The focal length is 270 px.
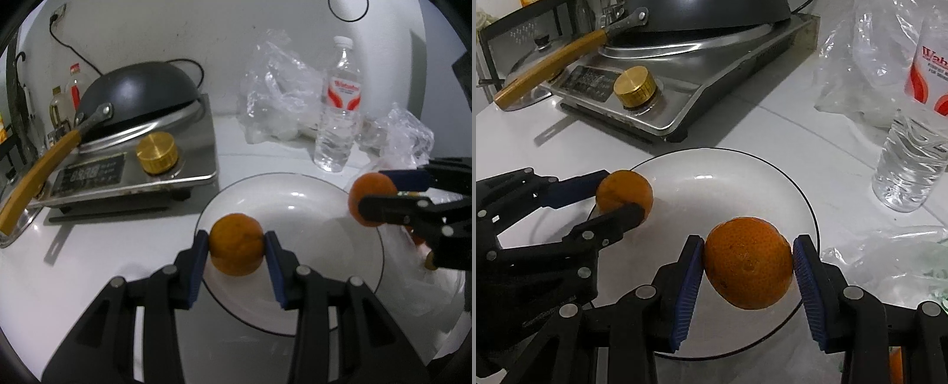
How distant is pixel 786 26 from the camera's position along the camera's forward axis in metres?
0.35

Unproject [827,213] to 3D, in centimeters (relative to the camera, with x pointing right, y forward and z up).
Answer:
(10.2, 22.2, -2.0)

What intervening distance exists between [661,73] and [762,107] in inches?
5.63

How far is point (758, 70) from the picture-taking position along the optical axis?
0.40 metres

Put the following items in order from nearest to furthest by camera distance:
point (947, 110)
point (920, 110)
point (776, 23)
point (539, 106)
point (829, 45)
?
point (947, 110) < point (920, 110) < point (829, 45) < point (776, 23) < point (539, 106)

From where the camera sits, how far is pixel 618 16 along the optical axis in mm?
339

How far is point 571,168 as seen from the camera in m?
0.30

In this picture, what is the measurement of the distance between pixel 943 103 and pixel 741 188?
7.02 inches

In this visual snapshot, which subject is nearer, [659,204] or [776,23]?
[659,204]

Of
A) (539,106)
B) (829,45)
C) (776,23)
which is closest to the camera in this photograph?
(829,45)

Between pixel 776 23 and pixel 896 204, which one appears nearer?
pixel 896 204

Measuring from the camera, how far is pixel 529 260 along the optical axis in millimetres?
114

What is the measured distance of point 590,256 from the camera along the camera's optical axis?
13.5 cm

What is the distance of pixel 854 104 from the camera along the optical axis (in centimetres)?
29.5

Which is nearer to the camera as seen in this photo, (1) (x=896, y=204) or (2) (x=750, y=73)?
(1) (x=896, y=204)

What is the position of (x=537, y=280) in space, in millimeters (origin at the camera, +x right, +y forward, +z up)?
(-85, 104, -44)

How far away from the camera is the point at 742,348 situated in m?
0.13

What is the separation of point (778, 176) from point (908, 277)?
0.441 ft

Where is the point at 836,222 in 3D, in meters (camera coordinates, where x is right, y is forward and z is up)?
(0.107, 0.214, -0.028)

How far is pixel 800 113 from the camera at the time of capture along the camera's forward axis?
0.32 metres

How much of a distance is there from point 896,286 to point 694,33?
13.89 inches

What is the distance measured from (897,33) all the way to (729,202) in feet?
0.73

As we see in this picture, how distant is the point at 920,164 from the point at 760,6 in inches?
12.00
